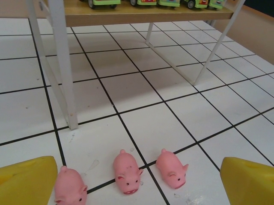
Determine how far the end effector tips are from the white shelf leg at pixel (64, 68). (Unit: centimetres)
The gap is 13.4 centimetres.
